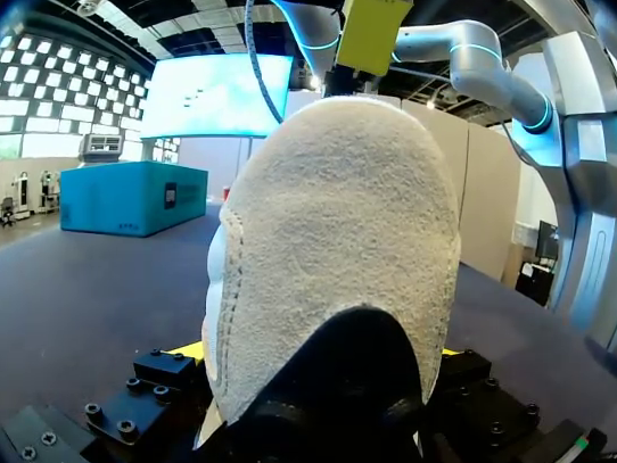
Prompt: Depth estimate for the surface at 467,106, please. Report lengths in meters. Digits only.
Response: 3.86

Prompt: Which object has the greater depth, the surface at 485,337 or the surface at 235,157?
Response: surface at 235,157

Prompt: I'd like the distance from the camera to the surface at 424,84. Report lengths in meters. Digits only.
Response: 3.97

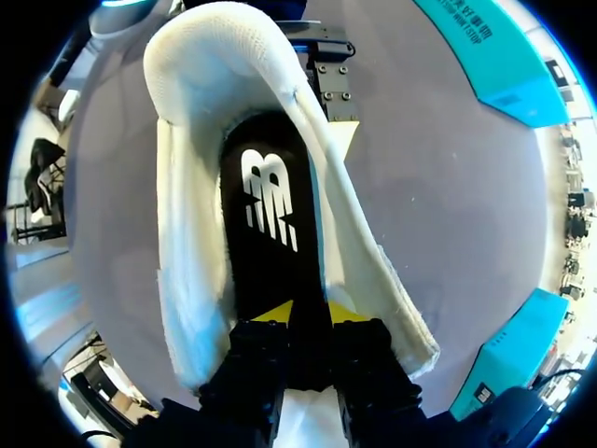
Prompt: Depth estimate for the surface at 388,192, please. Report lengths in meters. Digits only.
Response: 0.15

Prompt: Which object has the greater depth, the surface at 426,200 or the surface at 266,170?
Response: surface at 426,200

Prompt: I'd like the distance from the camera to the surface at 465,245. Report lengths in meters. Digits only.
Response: 0.17

